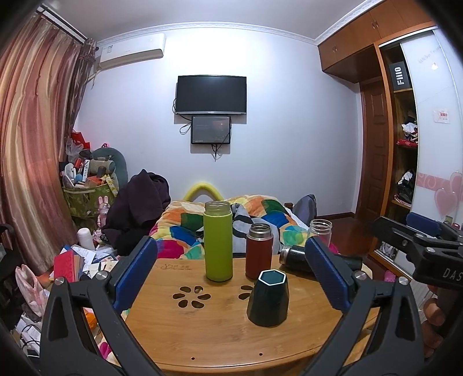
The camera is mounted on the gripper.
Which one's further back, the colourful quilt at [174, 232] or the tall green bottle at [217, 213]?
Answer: I'd go with the colourful quilt.
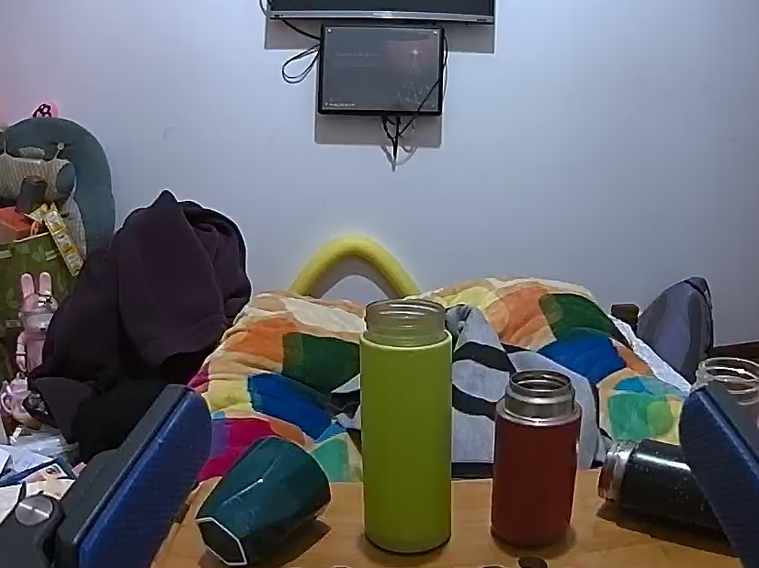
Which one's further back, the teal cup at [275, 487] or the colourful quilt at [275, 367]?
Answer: I'd go with the colourful quilt.
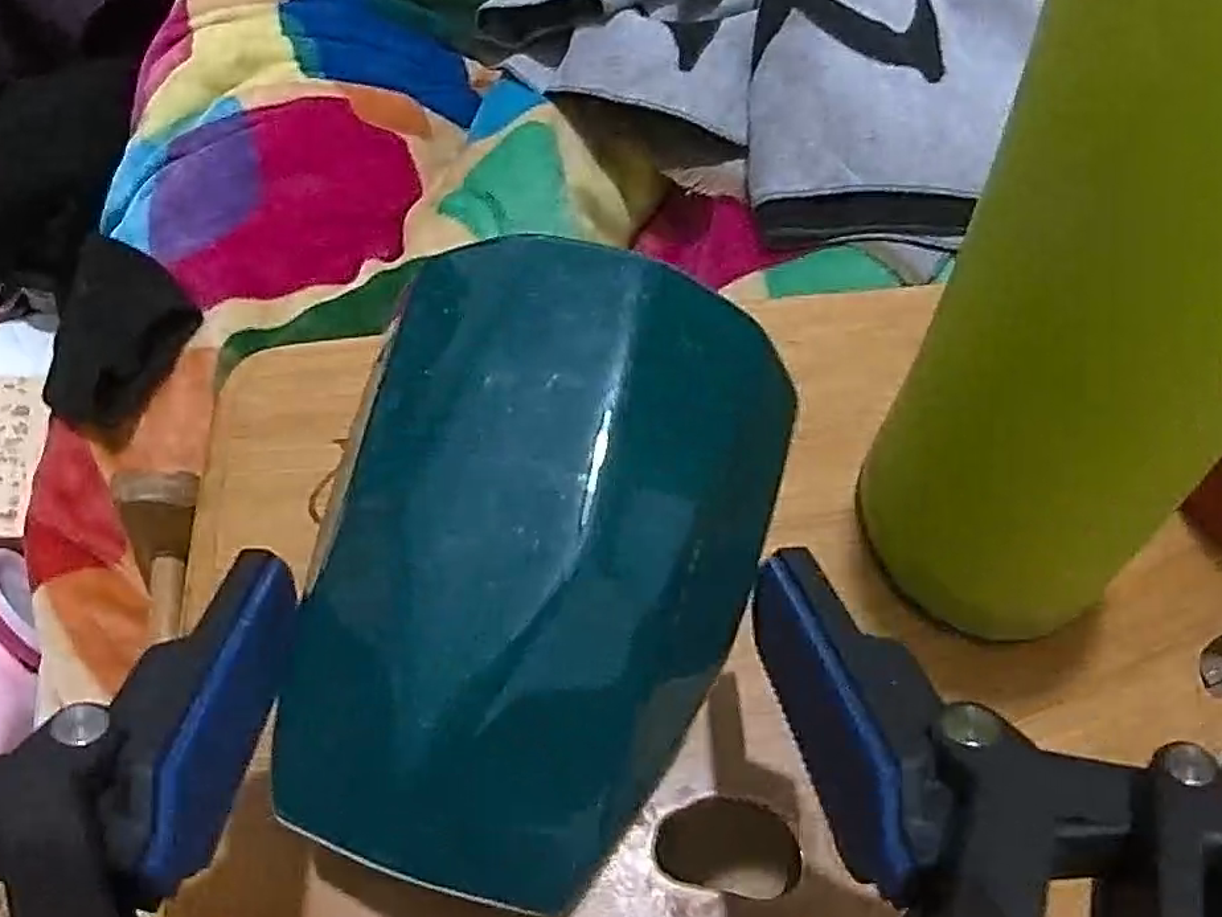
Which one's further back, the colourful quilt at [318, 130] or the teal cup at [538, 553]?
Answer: I'd go with the colourful quilt.
